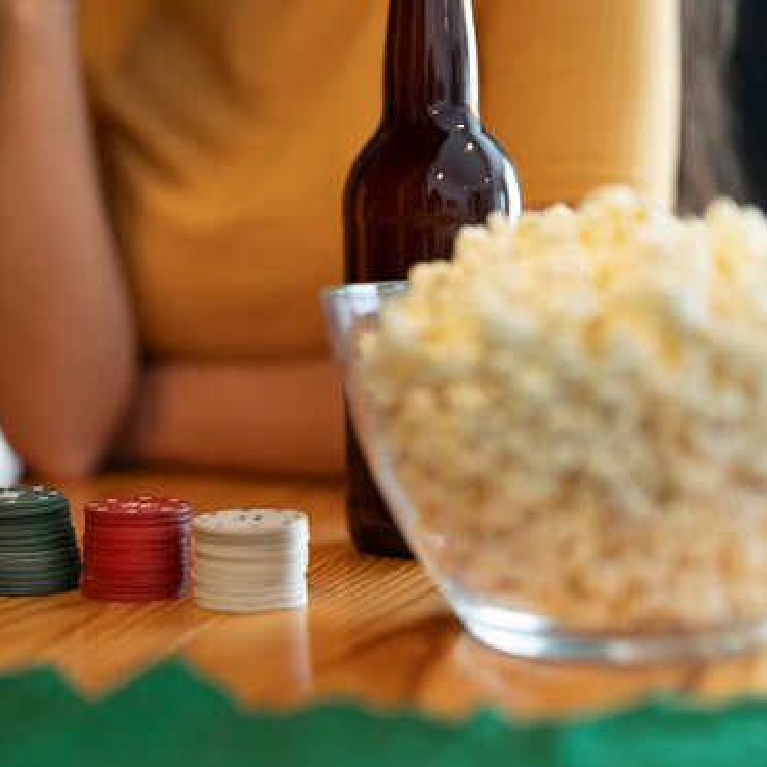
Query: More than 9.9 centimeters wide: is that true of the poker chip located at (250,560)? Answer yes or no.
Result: No
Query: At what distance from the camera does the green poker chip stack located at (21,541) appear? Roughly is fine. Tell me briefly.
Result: That's 89 centimeters.
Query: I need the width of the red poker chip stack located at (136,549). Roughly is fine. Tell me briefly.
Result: Maybe 4 centimeters.
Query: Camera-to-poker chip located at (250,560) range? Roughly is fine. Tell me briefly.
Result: Depth: 85 centimeters.
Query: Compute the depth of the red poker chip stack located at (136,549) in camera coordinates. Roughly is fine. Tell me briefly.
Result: About 87 centimeters from the camera.
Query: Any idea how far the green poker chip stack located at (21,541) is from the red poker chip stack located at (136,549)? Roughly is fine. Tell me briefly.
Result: Straight line: 4 centimeters.
